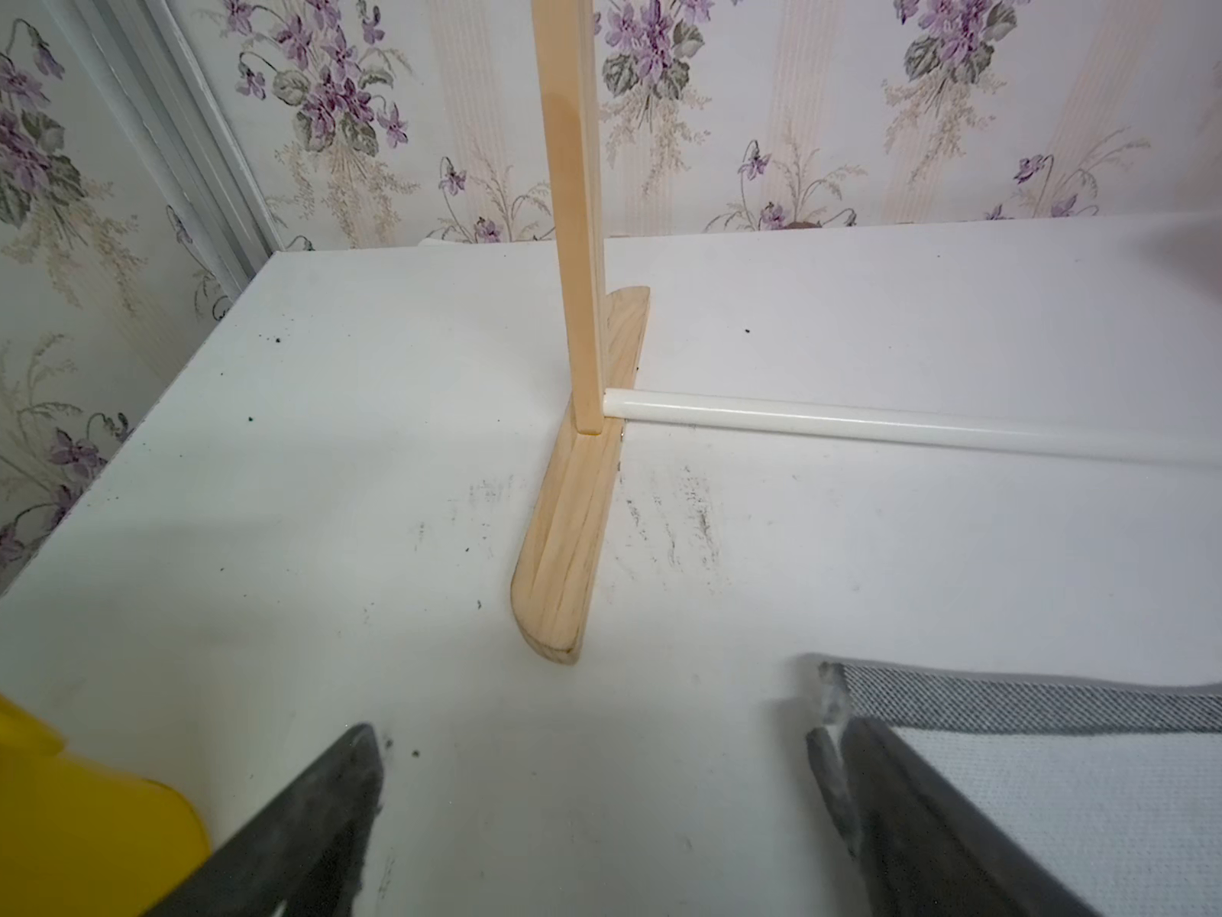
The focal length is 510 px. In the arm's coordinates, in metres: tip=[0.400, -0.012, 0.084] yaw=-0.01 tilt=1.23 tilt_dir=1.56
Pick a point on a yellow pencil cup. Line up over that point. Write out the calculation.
Yellow pencil cup: pixel (32, 832)
Going straight down, the gripper lands at: (619, 833)
Error right in the image ~ -0.124 m
Error up in the image ~ -0.009 m
Image right, in the arm's axes = (cos(yaw), sin(yaw)) = (cos(-0.01), sin(-0.01)) = (1.000, -0.010)
Image up, in the arm's axes = (-sin(yaw), cos(yaw)) = (0.010, 1.000)
Move = error right * image right + error up * image up = -0.124 * (1.000, -0.010) + (-0.009) * (0.010, 1.000) = (-0.124, -0.008) m
New position = tip + move = (0.400, -0.012) + (-0.124, -0.008) = (0.276, -0.020) m
Distance to move = sqrt((-0.124)**2 + (-0.008)**2) = 0.124 m
Lined up before moving (within 0.02 m)? 0.124 >= 0.02, so no
